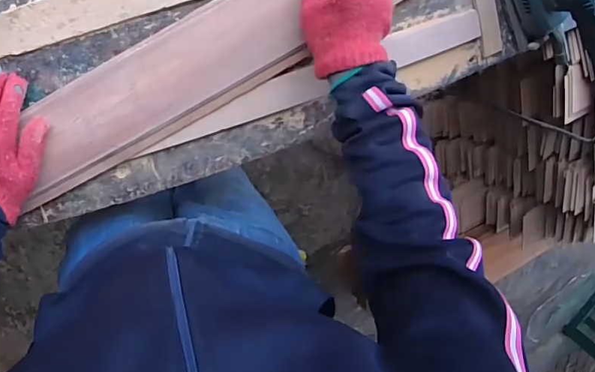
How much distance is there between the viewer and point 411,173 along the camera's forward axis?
0.411 metres

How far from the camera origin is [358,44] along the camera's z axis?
41.8cm

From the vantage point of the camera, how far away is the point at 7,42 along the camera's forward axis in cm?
38.9

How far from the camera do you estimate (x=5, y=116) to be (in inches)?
15.19

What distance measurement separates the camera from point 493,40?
1.885ft

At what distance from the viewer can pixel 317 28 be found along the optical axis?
1.380 feet

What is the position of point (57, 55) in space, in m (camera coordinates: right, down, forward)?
(-0.248, -0.129, 0.419)

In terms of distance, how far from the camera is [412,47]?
1.755ft

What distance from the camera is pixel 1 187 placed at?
1.281ft

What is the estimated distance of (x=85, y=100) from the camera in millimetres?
431
